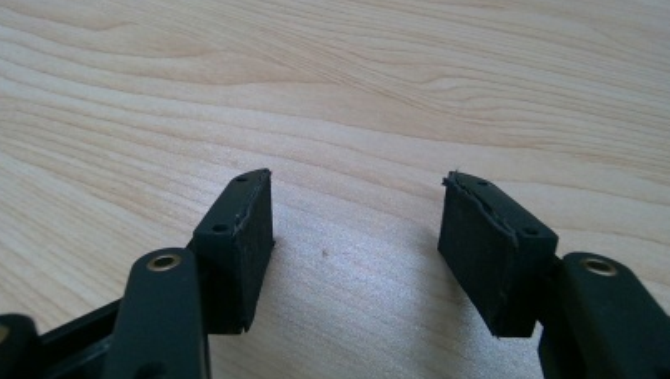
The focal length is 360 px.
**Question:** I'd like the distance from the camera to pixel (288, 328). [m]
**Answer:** about 0.095 m

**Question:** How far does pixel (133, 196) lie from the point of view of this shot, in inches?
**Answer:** about 4.6 in

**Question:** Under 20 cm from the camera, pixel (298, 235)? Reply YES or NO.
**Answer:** YES

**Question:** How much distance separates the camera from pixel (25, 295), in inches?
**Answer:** about 3.8 in

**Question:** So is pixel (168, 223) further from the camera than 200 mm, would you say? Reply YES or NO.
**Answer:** NO

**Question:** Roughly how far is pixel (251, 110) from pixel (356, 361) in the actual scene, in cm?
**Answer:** about 9.7 cm

